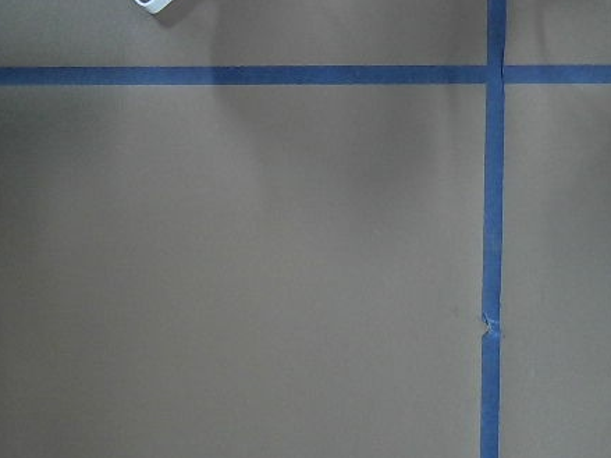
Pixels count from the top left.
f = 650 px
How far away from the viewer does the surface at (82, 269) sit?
14.4 inches

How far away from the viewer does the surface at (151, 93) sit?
14.1 inches

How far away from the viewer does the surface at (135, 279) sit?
14.3 inches

